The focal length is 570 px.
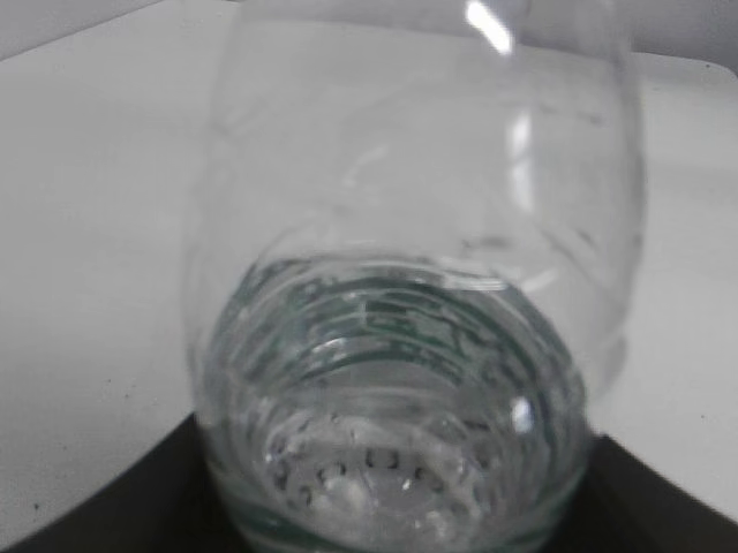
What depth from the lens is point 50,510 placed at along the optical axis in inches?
5.41

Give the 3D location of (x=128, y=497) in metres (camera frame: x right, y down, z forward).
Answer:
(-0.033, 0.033, 0.078)

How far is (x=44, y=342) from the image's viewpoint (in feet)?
0.59

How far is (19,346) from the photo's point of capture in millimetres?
178

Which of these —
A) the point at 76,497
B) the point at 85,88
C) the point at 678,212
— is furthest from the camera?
the point at 85,88

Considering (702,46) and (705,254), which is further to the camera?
(702,46)

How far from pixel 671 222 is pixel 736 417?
110mm

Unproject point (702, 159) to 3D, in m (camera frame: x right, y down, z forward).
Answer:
(0.180, -0.053, 0.309)

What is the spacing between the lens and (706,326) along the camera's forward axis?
202 mm

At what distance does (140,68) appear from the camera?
379 millimetres

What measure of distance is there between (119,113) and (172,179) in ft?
0.27

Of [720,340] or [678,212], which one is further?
[678,212]

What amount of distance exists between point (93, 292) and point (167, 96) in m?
0.18

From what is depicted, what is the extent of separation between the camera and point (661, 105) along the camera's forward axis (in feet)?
1.22

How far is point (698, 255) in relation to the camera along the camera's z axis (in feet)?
0.78

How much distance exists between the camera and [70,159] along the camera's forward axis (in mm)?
276

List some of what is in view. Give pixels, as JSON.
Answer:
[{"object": "bottle", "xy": [404, 334]}]

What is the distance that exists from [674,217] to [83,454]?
0.25 meters
